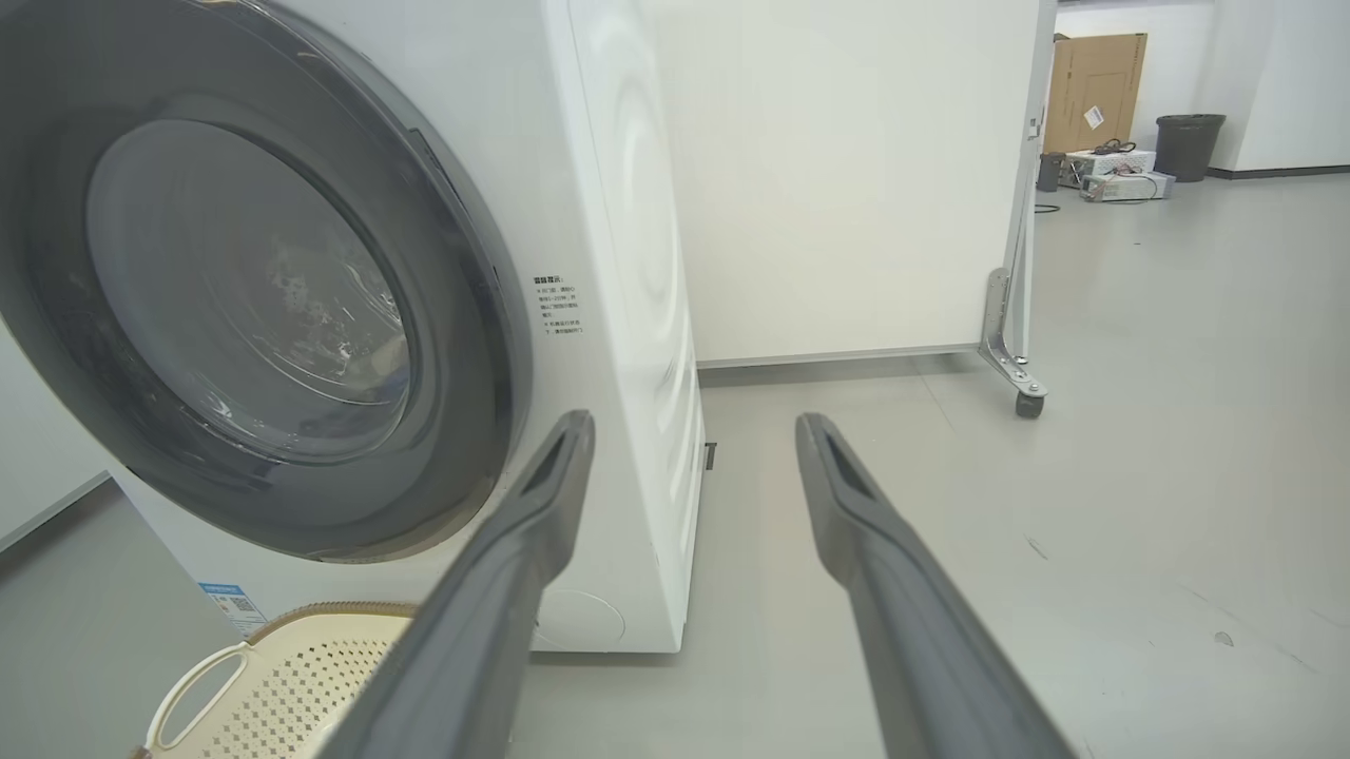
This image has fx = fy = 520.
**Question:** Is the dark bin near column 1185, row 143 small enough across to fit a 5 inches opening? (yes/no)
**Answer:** No

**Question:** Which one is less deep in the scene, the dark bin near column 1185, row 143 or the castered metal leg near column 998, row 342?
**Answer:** castered metal leg

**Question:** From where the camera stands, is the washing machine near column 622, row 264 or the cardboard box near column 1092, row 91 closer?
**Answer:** washing machine

